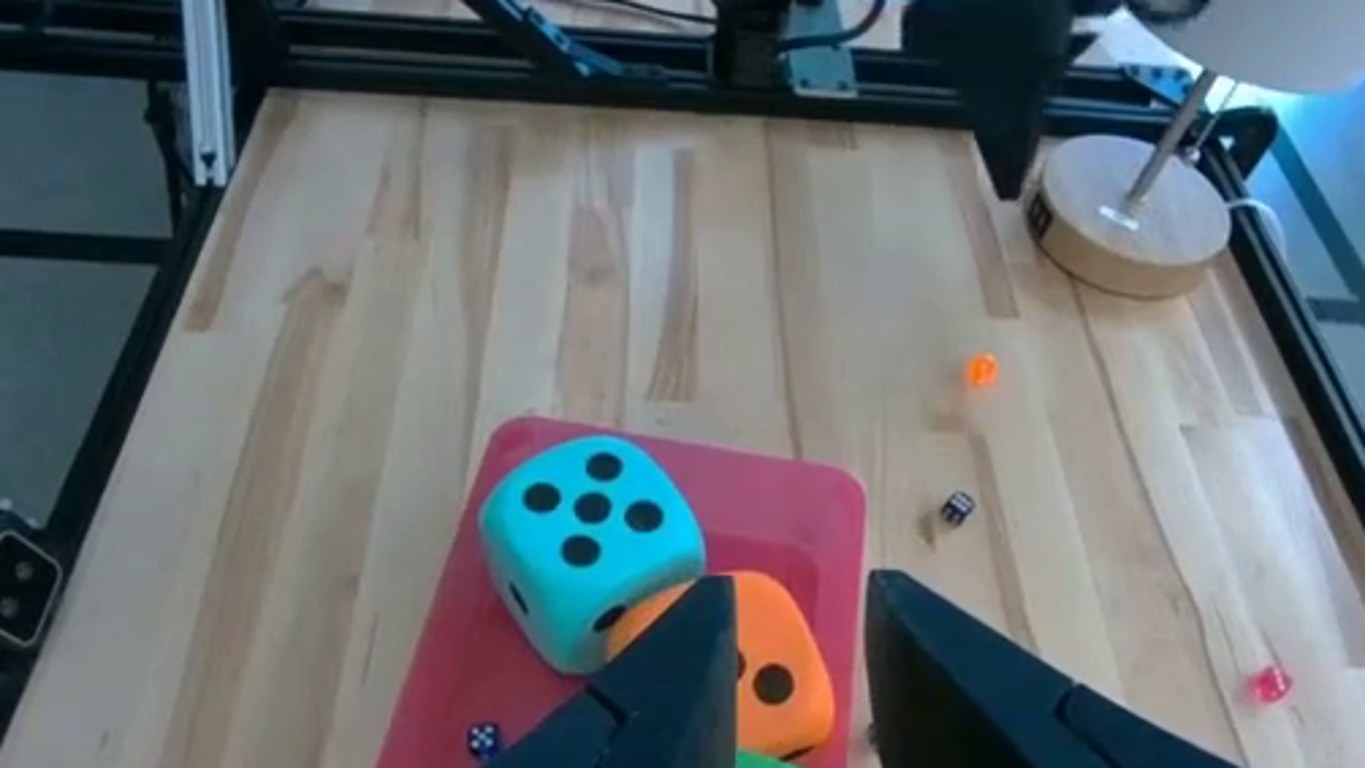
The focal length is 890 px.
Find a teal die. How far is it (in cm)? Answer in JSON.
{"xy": [590, 530], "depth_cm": 38.7}
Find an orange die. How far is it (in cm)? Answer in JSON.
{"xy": [782, 704], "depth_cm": 35.7}
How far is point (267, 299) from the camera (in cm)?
54.6
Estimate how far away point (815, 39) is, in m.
0.681
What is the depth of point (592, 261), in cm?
59.0
